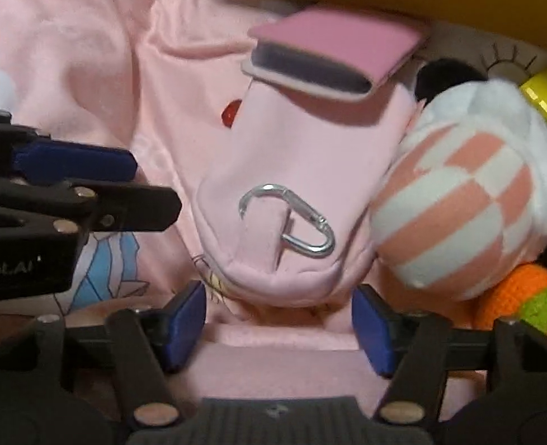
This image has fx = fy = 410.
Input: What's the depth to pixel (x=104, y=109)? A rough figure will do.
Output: 214 mm.
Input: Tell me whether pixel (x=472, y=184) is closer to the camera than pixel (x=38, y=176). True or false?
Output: True.
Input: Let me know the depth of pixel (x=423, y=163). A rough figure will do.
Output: 131 mm.
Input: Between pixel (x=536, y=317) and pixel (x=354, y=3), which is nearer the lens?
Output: Pixel (x=536, y=317).
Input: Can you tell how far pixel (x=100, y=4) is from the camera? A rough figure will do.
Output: 228 mm.
